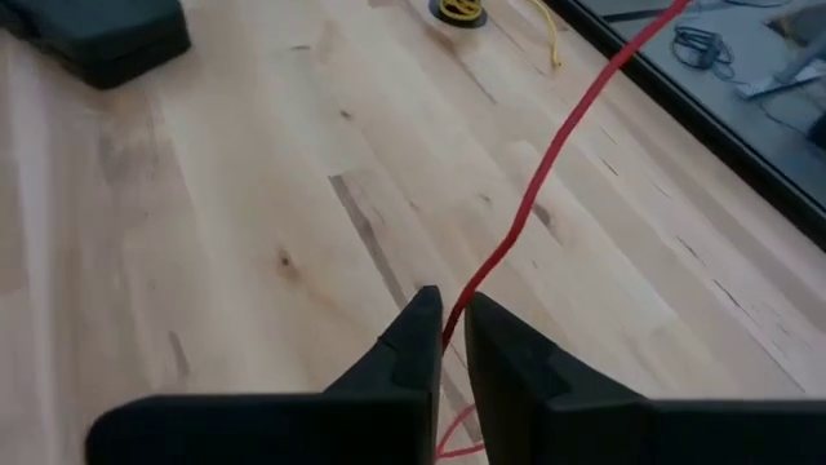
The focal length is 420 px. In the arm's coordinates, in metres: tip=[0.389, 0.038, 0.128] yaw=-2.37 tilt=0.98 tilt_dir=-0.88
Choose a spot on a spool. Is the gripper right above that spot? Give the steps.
Spool: at (471, 23)
Spot straight below the gripper: (404, 419)
Offset right in the image ≈ 0.068 m
Offset up in the image ≈ 0.407 m
Image right, in the arm's axes = (cos(yaw), sin(yaw)) = (cos(-2.37), sin(-2.37)) = (-0.717, -0.697)
Image up, in the arm's axes = (-sin(yaw), cos(yaw)) = (0.697, -0.717)
Move = offset right × image right + offset up × image up = 0.068 × (-0.717, -0.697) + 0.407 × (0.697, -0.717) = (0.235, -0.339) m
Target = tip + move = (0.389, 0.038) + (0.235, -0.339) = (0.624, -0.301) m
Length of the move = √(0.235² + (-0.339)²) = 0.412 m
Lined up (within 0.02 m)? 0.412 ≥ 0.02, so no
